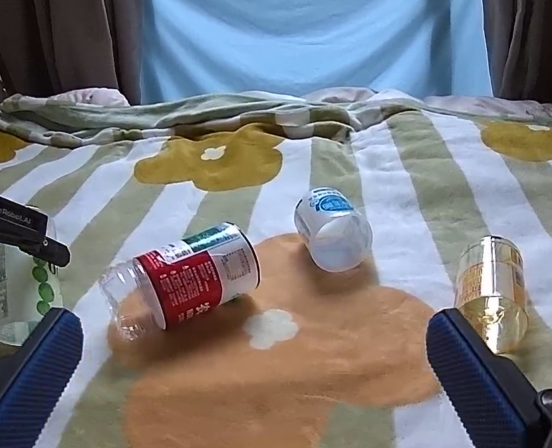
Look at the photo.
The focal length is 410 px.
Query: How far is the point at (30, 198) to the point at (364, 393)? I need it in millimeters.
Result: 543 mm
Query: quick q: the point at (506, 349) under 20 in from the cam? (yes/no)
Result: yes
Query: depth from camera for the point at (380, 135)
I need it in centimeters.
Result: 65.5 cm
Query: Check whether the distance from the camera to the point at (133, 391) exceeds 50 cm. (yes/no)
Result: no
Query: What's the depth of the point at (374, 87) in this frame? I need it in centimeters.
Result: 114.9 cm
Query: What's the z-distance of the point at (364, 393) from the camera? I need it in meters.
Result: 0.251 m
